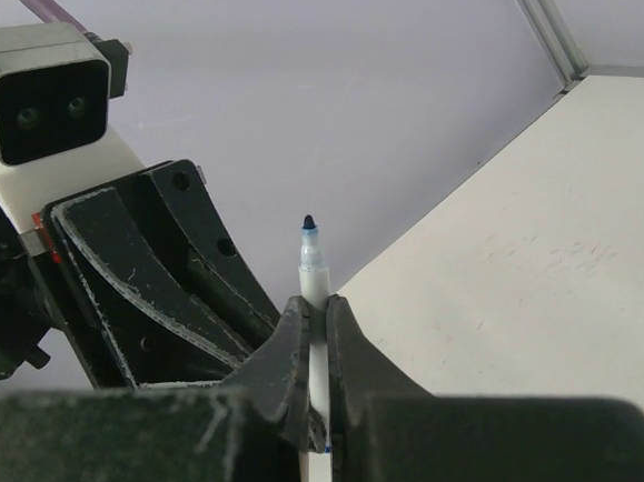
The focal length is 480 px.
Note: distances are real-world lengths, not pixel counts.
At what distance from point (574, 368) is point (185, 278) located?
1.049ft

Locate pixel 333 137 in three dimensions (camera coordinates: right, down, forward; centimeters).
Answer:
(1.6, -15.2, 70.4)

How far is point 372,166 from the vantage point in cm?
73.4

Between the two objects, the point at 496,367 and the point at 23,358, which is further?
the point at 496,367

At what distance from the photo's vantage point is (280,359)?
0.094 meters

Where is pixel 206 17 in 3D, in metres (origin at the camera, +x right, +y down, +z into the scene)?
(-0.147, -0.284, 0.612)

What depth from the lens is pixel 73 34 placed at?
173mm

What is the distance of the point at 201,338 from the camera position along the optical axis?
0.546 feet

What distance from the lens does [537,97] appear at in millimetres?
740

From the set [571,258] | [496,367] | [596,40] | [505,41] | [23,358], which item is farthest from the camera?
[505,41]

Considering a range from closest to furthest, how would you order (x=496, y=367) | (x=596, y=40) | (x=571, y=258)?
1. (x=496, y=367)
2. (x=571, y=258)
3. (x=596, y=40)

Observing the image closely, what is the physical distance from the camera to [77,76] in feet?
0.558

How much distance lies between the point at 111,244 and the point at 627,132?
1.807 feet

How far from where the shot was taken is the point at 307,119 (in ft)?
2.255

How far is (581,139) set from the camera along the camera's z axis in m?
0.566

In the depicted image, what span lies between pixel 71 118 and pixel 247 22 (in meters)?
0.502

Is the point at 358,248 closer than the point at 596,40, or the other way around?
the point at 596,40

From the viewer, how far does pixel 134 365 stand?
0.574 ft

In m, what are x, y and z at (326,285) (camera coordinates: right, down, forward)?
(0.001, 0.013, 0.138)

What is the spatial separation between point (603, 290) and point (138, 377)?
37.9cm

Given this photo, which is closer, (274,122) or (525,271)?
(525,271)

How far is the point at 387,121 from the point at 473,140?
5.74 inches

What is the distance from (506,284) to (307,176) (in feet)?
1.135
